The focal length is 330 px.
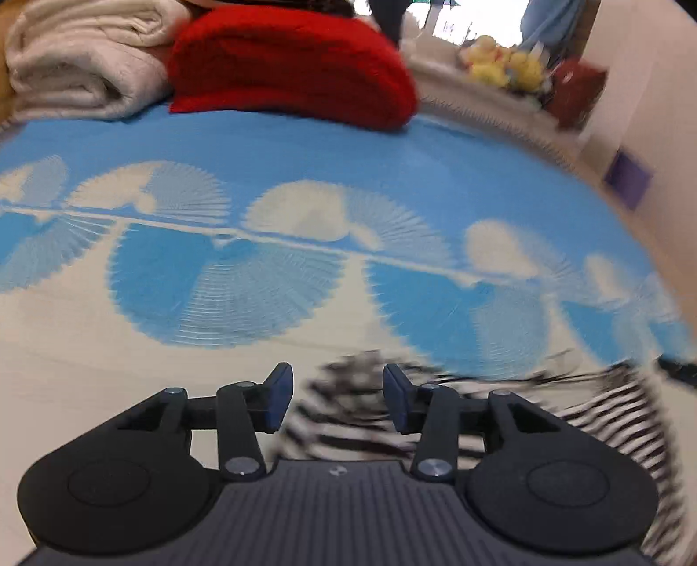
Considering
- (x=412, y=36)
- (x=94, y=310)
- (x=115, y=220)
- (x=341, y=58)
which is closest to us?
(x=94, y=310)

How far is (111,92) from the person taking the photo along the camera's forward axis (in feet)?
1.67

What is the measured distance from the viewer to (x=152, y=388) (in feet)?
0.73

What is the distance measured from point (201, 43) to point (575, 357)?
0.86 m

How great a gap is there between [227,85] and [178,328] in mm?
586

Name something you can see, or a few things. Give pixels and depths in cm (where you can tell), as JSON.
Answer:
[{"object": "bed", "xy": [305, 165], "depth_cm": 51.7}, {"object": "striped garment", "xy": [345, 420]}]

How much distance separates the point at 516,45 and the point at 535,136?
0.73 meters

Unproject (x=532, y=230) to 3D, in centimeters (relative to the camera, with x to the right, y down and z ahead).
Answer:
(35.6, -10.3, 55.6)

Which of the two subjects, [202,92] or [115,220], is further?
[202,92]

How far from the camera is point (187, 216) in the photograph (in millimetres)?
372

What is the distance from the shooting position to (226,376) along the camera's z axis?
249mm

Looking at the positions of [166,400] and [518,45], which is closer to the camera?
[166,400]

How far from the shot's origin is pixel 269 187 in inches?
17.74

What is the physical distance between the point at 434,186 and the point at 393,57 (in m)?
0.32

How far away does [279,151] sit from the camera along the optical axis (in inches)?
21.04

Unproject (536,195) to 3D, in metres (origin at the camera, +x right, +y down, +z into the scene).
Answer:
(0.461, -0.217, 0.688)

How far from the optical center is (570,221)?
0.65 metres

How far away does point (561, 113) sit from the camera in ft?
3.48
